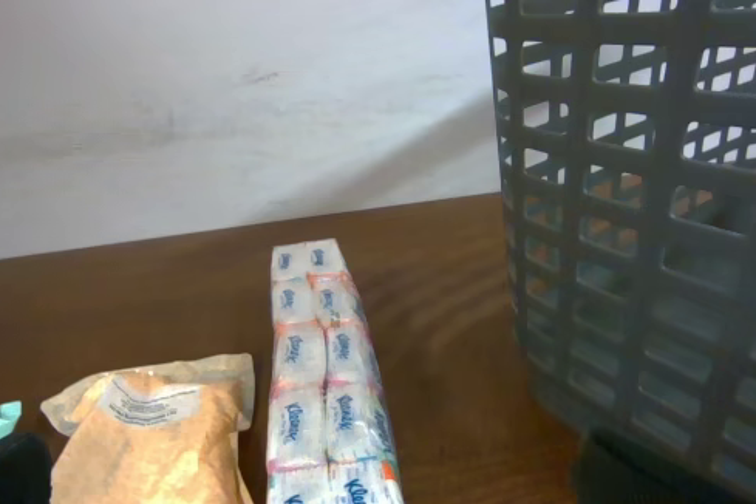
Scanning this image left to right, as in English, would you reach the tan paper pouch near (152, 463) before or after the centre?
before

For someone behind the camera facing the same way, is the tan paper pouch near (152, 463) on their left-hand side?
yes

